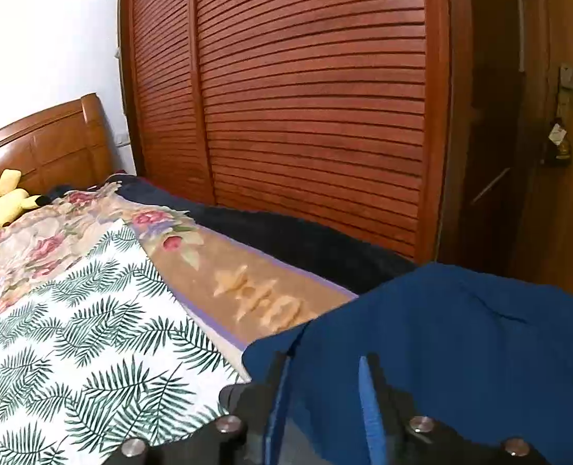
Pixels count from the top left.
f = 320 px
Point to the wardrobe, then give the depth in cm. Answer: (310, 91), 57.0 cm
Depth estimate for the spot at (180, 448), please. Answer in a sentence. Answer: From the lens, the spot at (180, 448) is about 6.5 cm away.
